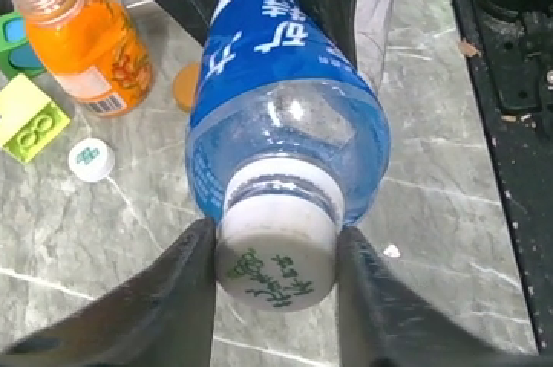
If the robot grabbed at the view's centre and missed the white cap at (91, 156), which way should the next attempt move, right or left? Left.
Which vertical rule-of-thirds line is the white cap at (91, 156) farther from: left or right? Right.
